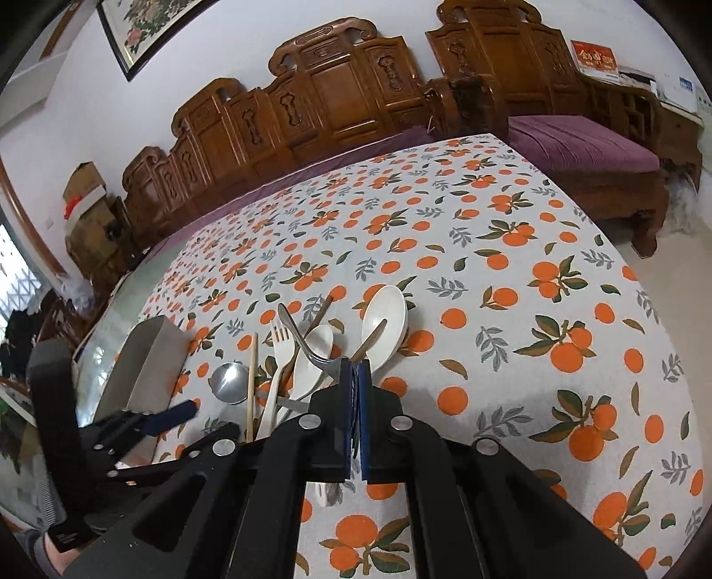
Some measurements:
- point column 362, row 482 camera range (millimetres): 152
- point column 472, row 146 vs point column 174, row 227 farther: point column 174, row 227
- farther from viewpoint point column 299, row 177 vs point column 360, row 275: point column 299, row 177
